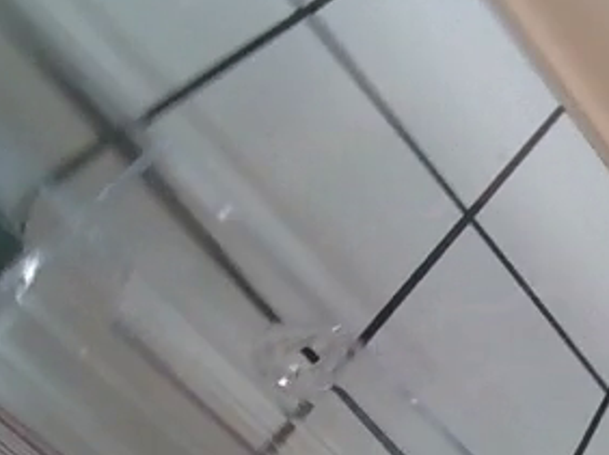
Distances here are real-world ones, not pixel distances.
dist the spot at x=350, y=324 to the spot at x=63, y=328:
9 centimetres.
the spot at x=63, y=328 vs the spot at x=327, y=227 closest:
The spot at x=63, y=328.
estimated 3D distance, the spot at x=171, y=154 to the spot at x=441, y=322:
11 centimetres.
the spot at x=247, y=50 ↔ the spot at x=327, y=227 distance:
7 centimetres.
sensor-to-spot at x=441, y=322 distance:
31 centimetres.
